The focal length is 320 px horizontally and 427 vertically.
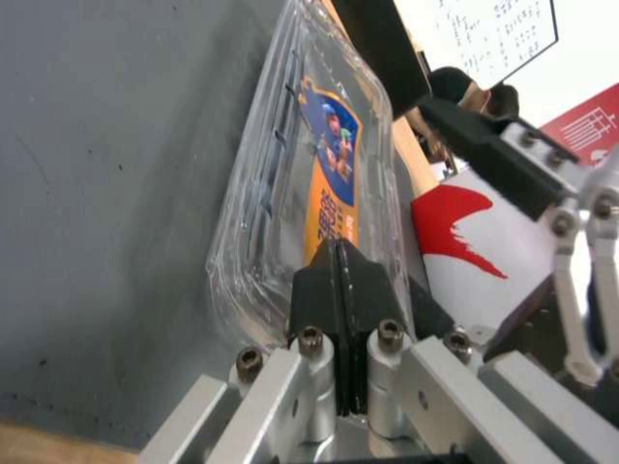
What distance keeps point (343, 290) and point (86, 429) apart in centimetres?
7.7

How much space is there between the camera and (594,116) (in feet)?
1.085

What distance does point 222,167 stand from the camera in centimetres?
15.2

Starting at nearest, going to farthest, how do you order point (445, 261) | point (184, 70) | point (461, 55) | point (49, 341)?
1. point (49, 341)
2. point (184, 70)
3. point (445, 261)
4. point (461, 55)

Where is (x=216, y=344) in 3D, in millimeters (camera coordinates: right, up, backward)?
(-36, -31, -118)

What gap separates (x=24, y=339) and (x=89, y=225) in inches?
1.14

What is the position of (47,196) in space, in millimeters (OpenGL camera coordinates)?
(-74, 8, -87)

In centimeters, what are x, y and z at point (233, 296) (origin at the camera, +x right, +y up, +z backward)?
(-3.2, -1.9, -13.0)

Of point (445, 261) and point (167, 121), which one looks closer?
point (167, 121)

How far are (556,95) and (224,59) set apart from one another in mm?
3221

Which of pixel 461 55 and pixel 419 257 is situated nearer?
pixel 419 257

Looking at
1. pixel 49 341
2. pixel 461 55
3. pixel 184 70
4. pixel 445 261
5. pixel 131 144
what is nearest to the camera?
pixel 49 341

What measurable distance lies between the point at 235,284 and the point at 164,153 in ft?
0.161

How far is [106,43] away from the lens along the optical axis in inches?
4.68

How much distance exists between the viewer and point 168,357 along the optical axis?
10.1 centimetres

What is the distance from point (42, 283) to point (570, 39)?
3193 millimetres

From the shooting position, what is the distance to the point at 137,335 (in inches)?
3.77

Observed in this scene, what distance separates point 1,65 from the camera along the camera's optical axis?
3.47 inches

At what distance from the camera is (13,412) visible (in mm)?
69

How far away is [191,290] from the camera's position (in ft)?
0.382

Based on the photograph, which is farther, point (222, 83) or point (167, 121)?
point (222, 83)

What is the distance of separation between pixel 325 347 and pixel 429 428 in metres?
0.029

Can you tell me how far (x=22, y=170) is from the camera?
3.30 inches
